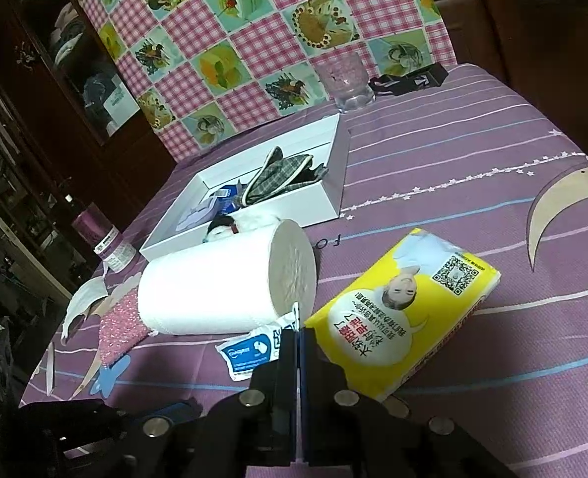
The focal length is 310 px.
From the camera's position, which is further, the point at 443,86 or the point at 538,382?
the point at 443,86

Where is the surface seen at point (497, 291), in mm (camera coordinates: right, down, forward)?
(119, 28, 147)

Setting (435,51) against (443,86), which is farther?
(435,51)

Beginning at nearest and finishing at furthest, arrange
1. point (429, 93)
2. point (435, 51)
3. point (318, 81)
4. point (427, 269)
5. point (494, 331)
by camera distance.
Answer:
point (494, 331) < point (427, 269) < point (429, 93) < point (435, 51) < point (318, 81)

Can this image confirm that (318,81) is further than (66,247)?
No

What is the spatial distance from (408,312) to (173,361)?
0.200m

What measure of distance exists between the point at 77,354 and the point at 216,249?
1.125 ft

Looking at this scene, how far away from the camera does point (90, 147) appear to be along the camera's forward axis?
895mm

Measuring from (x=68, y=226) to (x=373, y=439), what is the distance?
1.769 meters

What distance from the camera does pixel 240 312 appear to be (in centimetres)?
18.3

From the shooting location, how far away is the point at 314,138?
0.428 m

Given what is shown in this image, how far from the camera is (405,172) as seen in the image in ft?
0.931

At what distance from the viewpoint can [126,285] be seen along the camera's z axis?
0.426 metres

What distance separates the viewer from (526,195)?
184mm

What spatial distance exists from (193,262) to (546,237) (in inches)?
9.76

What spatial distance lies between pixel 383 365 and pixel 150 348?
23.7 centimetres

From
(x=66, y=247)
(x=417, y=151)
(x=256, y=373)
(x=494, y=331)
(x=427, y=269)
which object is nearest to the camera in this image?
(x=256, y=373)

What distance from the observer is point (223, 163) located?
0.488m

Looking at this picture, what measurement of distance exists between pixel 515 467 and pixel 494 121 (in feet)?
1.100

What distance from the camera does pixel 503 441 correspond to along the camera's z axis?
0.292ft

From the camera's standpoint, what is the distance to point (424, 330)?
0.449 ft

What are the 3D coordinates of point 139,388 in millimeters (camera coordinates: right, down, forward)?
(-145, 136, 232)

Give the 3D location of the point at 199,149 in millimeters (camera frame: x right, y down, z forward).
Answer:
(-263, -253, 799)
